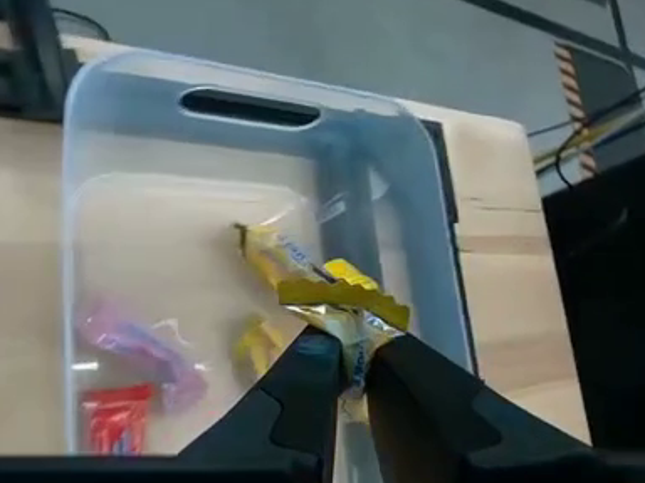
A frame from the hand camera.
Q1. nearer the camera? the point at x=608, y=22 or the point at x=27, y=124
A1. The point at x=27, y=124

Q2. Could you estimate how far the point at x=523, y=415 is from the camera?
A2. 0.067m

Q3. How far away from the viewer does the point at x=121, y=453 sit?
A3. 0.202m

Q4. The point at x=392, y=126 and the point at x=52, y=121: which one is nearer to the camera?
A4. The point at x=52, y=121

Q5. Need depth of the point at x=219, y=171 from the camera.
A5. 0.262m

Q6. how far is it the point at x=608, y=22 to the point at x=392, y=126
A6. 2.615m

